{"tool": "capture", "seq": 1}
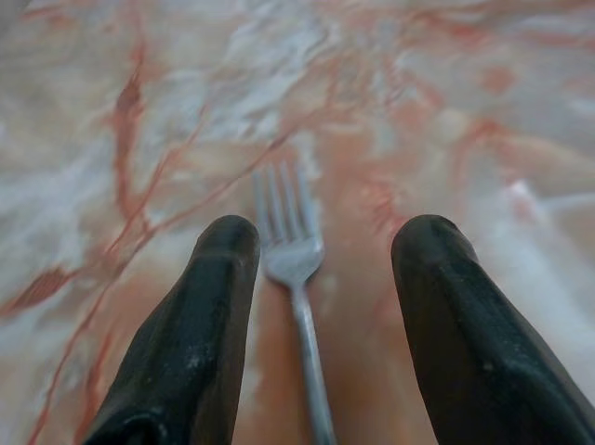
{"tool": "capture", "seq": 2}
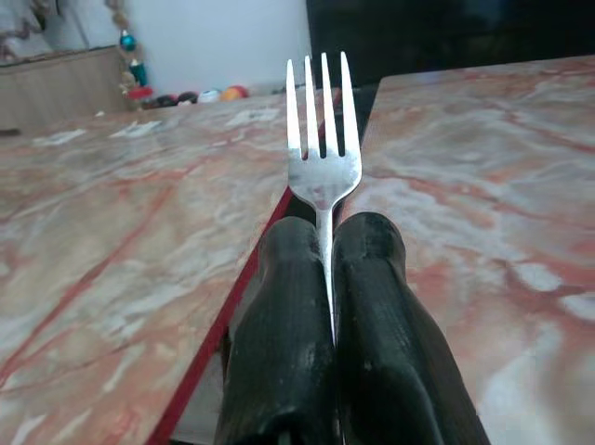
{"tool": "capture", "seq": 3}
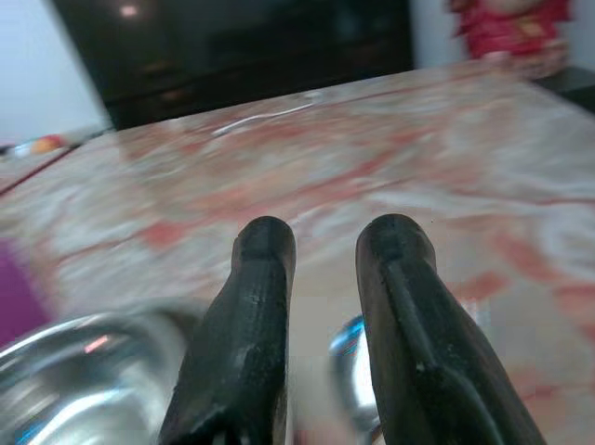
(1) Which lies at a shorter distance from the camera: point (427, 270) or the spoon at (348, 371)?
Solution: Point (427, 270)
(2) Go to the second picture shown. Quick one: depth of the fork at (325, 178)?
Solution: 122mm
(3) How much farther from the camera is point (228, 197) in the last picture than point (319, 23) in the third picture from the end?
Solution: 147mm
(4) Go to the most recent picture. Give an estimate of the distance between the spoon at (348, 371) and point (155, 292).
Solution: 185mm
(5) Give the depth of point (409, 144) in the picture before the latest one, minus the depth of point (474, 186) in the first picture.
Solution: 330mm
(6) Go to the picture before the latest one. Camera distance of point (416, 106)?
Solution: 656mm
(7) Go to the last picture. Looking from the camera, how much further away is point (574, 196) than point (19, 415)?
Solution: 100mm
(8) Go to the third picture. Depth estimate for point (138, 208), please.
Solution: 460mm
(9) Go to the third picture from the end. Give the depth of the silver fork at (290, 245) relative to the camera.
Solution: 156mm
